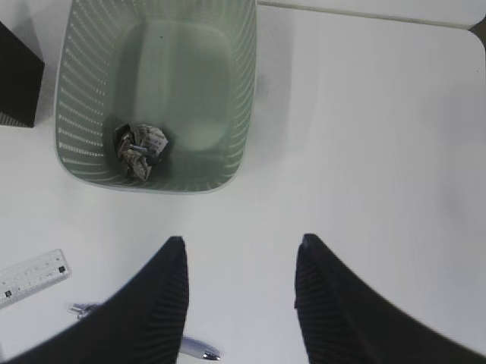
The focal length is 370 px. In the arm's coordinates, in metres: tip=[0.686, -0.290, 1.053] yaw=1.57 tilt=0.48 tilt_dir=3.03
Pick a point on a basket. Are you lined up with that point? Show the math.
Basket: at (243, 91)
Going straight down, the gripper lands at: (221, 205)
Gap right in the picture: about 0.022 m
Gap up in the picture: about 0.113 m
Picture right, in the arm's axes = (cos(yaw), sin(yaw)) = (cos(1.57), sin(1.57)) = (0.001, 1.000)
Picture up, in the arm's axes = (-sin(yaw), cos(yaw)) = (-1.000, 0.001)
Move = gap right * picture right + gap up * picture up = 0.022 * (0.001, 1.000) + 0.113 * (-1.000, 0.001) = (-0.113, 0.022) m
New position = tip + move = (0.686, -0.290) + (-0.113, 0.022) = (0.573, -0.268) m
Length of the move = sqrt((-0.113)^2 + 0.022^2) = 0.115 m
Lined up (within 0.02 m)? 0.115 >= 0.02, so no
